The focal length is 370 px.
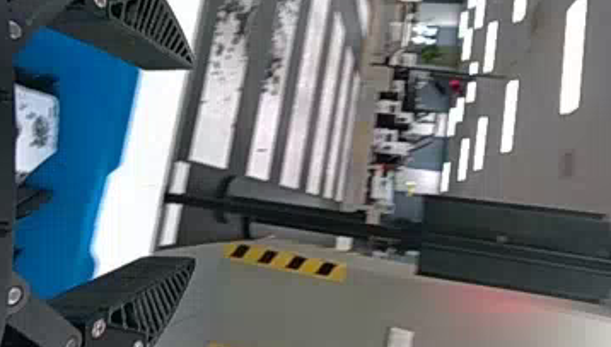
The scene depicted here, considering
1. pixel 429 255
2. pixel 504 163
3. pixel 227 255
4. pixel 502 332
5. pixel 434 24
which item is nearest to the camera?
pixel 429 255

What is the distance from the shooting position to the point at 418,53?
6.817 metres

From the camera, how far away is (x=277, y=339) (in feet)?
7.658

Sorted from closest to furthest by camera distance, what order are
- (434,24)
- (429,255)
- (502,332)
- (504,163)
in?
(429,255)
(502,332)
(504,163)
(434,24)

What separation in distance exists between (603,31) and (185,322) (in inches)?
164.37

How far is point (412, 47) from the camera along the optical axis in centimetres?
685.7

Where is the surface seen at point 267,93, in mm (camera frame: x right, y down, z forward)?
(-281, -597, 2748)

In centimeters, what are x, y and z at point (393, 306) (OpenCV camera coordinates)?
(51.4, 77.4, 215.5)

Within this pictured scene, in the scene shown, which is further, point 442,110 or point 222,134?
point 442,110

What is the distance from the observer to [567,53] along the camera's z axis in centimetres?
379.2

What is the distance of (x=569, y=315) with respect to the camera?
74.81 inches

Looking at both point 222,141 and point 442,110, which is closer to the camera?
point 222,141

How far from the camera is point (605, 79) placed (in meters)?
3.086

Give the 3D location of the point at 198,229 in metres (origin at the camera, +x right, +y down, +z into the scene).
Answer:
(-0.597, 0.316, 2.130)

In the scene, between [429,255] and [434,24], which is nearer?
[429,255]

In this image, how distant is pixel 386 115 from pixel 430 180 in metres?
1.553

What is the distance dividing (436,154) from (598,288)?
5.987 metres

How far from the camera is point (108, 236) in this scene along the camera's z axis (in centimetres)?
45.8

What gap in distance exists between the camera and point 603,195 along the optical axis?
288.3 cm

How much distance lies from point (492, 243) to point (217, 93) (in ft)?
5.129

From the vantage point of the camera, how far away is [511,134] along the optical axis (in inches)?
201.42

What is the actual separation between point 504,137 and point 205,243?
4699mm

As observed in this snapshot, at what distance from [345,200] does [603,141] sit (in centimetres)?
408.0
